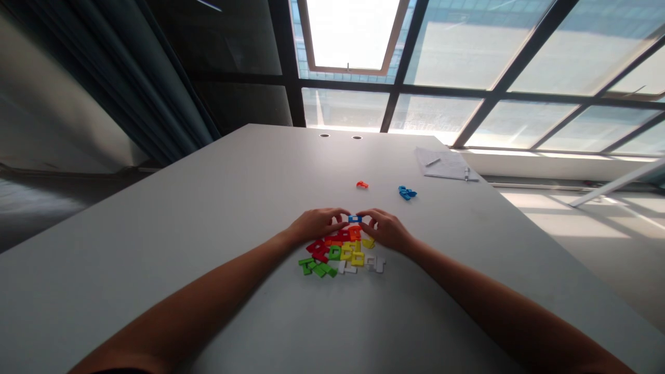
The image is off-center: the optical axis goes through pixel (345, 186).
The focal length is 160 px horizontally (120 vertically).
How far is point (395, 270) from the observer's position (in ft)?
1.09

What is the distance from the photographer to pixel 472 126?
5.025 ft

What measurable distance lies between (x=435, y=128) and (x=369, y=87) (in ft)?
2.65

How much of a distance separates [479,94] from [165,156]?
295.2 centimetres

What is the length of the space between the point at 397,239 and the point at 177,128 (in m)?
1.95

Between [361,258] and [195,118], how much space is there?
1861mm

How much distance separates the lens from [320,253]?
13.89 inches

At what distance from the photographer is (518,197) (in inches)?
57.88

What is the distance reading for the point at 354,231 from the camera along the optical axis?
40.7cm

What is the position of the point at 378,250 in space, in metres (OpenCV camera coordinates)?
(0.073, 0.191, 0.364)

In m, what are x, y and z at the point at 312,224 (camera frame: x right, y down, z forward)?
(-0.073, 0.110, 0.358)

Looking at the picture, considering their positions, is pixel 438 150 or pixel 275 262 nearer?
pixel 275 262

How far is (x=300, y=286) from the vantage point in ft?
0.99

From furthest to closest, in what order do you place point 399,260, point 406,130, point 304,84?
point 406,130, point 304,84, point 399,260

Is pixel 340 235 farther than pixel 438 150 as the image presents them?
No

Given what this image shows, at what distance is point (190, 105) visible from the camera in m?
1.25

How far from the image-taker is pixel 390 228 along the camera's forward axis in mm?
357

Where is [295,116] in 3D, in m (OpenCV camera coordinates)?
(-0.461, -0.862, 1.490)

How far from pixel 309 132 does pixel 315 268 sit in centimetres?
91.1

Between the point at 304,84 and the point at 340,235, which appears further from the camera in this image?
the point at 304,84

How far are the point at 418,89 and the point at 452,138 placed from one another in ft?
2.44

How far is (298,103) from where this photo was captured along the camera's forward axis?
137.1 cm

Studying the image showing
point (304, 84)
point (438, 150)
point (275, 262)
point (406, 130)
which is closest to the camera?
point (275, 262)
